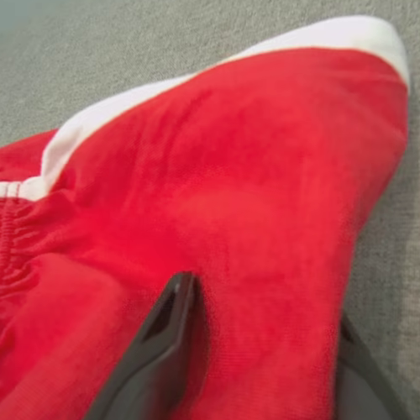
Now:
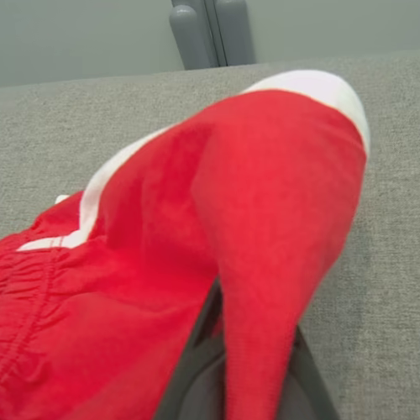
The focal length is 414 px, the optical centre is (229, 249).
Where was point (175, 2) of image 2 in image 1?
out of view
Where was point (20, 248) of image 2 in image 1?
moved
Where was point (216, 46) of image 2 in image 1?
out of view
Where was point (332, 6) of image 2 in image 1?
out of view
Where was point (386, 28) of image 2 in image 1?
out of view
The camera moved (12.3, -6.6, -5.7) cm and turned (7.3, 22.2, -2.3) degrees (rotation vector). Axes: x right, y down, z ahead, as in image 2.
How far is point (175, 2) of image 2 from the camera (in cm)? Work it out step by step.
Match in image 1: out of view, so can't triangulate
Depth ≈ 50.0 cm
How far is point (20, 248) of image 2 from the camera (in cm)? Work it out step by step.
Match in image 1: it moved, so can't triangulate
Depth ≈ 19.0 cm
